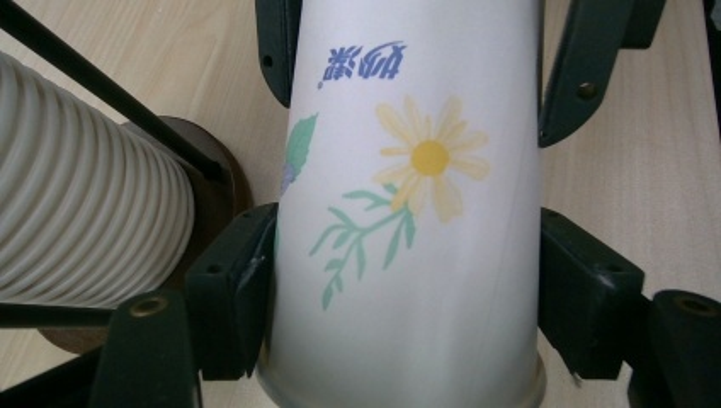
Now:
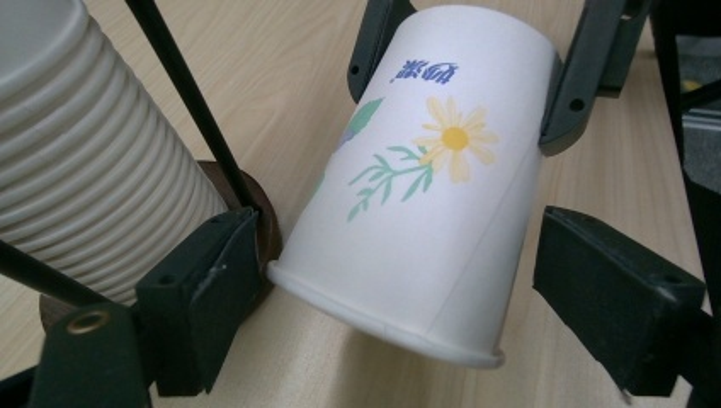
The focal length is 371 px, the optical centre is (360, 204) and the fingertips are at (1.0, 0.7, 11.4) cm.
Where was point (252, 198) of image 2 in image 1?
[205, 156]
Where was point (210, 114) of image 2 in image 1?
[127, 93]
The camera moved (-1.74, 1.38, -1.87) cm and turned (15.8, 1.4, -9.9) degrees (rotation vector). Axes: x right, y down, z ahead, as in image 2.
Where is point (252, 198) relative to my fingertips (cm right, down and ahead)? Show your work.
In image 1: (205, 156)
Lens distortion: small
Without the rotation = (205, 156) rotated by (-15.8, -1.4, 9.9) degrees = (197, 231)
Disparity in x = 197 - 252 = -55 px
Pixels from centre = 197 - 360 = -163 px
Depth = (focal length × move right - pixels from centre × move ahead) / disparity = (371 × (-1.74) - (-163) × (-1.87)) / (-55) = (-645.54 - 304.81) / (-55) = -950.35 / (-55) = 17.3 cm
Right of the camera = (x - centre x) × depth / focal length = (252 - 360) × 17.3 / 371 = -5.0 cm
Down from the camera = (y - centre y) × depth / focal length = (198 - 204) × 17.3 / 371 = -0.3 cm
From the fingertips = (right, down, depth) - fingertips = (-5.0, -0.3, 17.3) - (1.0, 0.7, 11.4) = (-6.0, -1.0, 5.9) cm
Between the fingers? no
